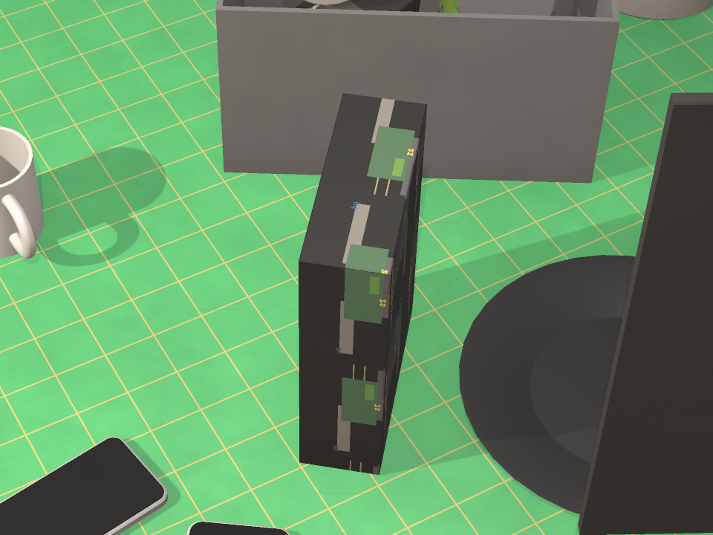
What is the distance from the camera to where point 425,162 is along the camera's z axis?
1.38 m

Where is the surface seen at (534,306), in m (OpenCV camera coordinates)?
(0.134, 0.029, 1.284)

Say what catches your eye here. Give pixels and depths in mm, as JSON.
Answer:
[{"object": "mug", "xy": [18, 197], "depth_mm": 1285}]

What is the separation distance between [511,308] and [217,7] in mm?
314

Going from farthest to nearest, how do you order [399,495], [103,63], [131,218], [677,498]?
1. [103,63]
2. [131,218]
3. [399,495]
4. [677,498]

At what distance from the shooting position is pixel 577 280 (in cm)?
130.1

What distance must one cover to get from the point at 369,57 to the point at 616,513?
435 mm

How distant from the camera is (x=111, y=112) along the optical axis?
1.43 metres

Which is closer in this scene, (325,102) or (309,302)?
(309,302)

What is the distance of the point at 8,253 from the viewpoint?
1318 mm

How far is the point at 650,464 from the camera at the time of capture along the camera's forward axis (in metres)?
0.98

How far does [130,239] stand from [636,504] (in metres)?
0.50

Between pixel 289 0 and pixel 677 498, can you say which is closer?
pixel 677 498

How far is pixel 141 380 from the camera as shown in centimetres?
124.4

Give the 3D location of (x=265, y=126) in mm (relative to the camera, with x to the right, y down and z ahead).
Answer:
(-72, -112, 1349)

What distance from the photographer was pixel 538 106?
4.354ft

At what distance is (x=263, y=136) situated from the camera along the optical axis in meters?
1.36

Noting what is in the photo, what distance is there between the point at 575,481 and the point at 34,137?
54.2 cm
